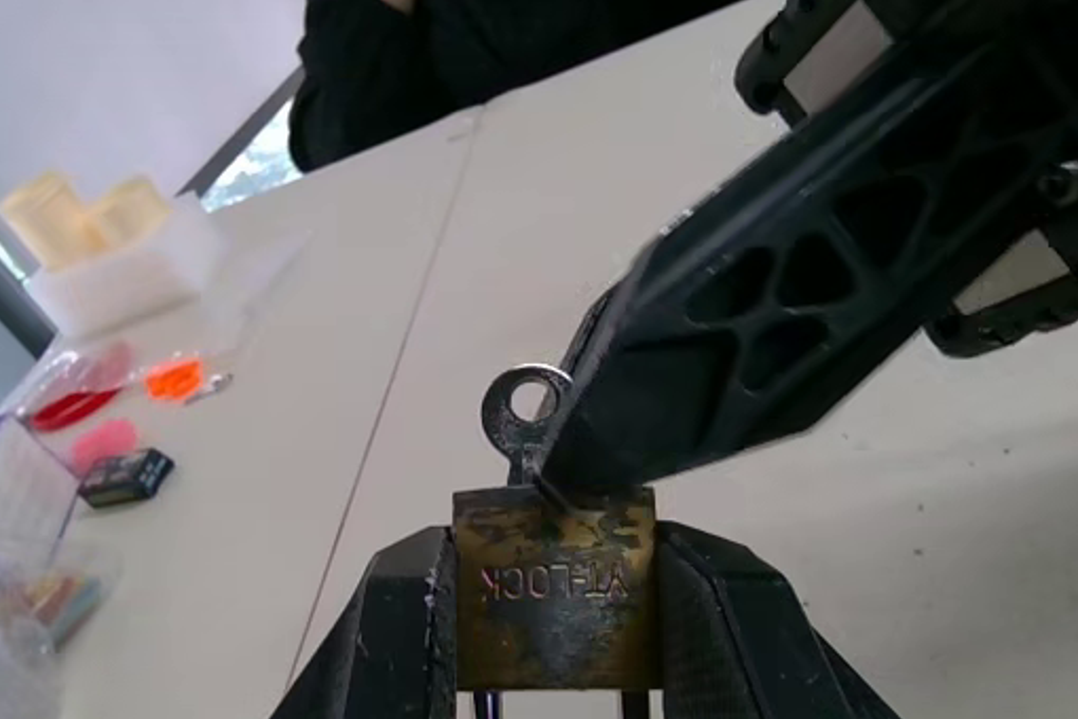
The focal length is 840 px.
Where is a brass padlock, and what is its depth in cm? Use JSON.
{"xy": [554, 605], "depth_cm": 9.4}
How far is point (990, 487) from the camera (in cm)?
21.1
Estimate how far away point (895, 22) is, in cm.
9.9
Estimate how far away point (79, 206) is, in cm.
63.9
